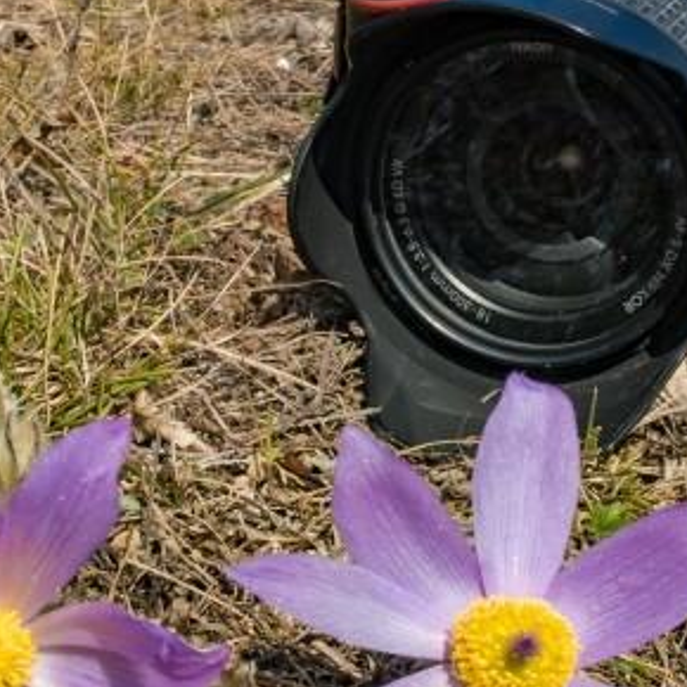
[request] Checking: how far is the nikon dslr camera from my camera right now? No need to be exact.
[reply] 48 cm
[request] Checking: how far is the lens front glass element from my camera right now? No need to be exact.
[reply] 50 cm
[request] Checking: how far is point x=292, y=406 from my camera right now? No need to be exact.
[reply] 49 cm
